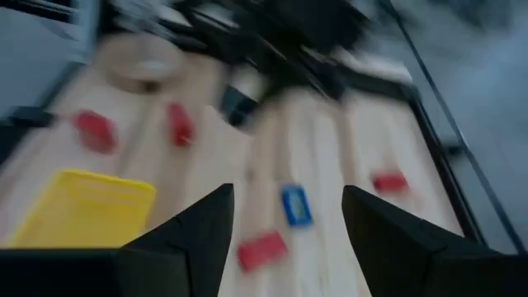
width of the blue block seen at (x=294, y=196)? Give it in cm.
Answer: About 3.7cm.
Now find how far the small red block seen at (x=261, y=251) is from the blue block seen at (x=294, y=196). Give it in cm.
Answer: Somewhere around 10.5cm.
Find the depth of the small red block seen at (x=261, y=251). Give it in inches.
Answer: 14.1in or so.
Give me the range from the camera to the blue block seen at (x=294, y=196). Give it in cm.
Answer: Approximately 42.6cm.
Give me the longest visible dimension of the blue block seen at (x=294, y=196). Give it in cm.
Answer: It's about 6.7cm long.
